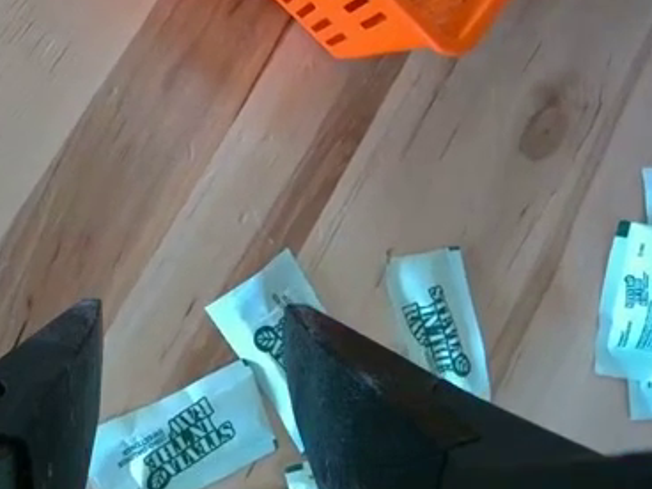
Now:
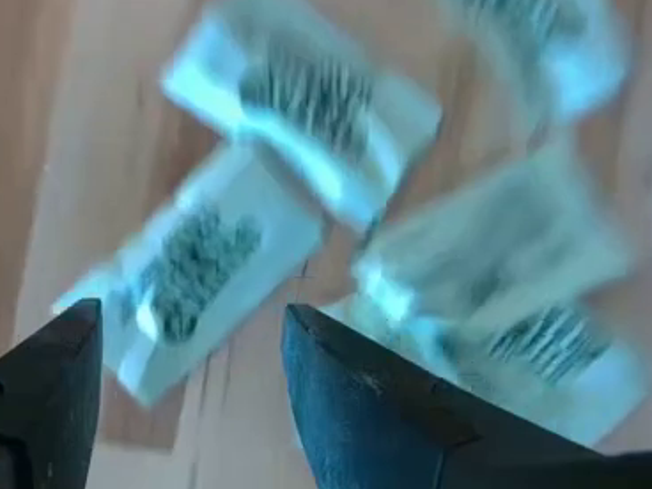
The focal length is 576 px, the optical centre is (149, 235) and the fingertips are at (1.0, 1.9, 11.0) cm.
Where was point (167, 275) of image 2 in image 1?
[163, 443]
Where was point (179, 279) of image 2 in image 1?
[169, 449]
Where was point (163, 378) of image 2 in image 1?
out of view
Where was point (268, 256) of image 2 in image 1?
[233, 451]
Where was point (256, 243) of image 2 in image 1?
[229, 439]
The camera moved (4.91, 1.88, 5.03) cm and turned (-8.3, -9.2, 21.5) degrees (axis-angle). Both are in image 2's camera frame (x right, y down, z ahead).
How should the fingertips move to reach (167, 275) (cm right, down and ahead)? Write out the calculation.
In image 1: (163, 443)
Lens distortion: small
With the camera's turn undone = (163, 443) rotated by (8.3, 9.2, -21.5) degrees = (312, 322)
Shift in x = 312 − 167 = 145 px
Pixels from centre = 312 − 149 = 163 px
Depth = (focal length × move right − pixels from centre × move ahead) / shift = (576 × 4.91 − 163 × 5.03) / 145 = (2828.16 − 819.89) / 145 = 2008.27 / 145 = 13.9 cm
Right of the camera = (x − centre x) × depth / focal length = (167 − 149) × 13.9 / 576 = 0.4 cm
Down from the camera = (y − centre y) × depth / focal length = (275 − 235) × 13.9 / 576 = 1.0 cm
From the fingertips = (right, down, depth) − fingertips = (0.4, 1.0, 13.9) − (1.0, 1.9, 11.0) = (-0.6, -0.9, 2.9) cm
Between the fingers? no
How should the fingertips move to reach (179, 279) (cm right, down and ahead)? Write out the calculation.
In image 1: (169, 449)
Lens distortion: small
With the camera's turn undone = (169, 449) rotated by (8.3, 9.2, -21.5) degrees = (320, 326)
Shift in x = 320 − 179 = 141 px
Pixels from centre = 320 − 149 = 171 px
Depth = (focal length × move right − pixels from centre × move ahead) / shift = (576 × 4.91 − 171 × 5.03) / 141 = (2828.16 − 860.13) / 141 = 1968.03 / 141 = 14.0 cm
Right of the camera = (x − centre x) × depth / focal length = (179 − 149) × 14.0 / 576 = 0.7 cm
Down from the camera = (y − centre y) × depth / focal length = (279 − 235) × 14.0 / 576 = 1.1 cm
From the fingertips = (right, down, depth) − fingertips = (0.7, 1.1, 14.0) − (1.0, 1.9, 11.0) = (-0.3, -0.8, 3.0) cm
Between the fingers? no
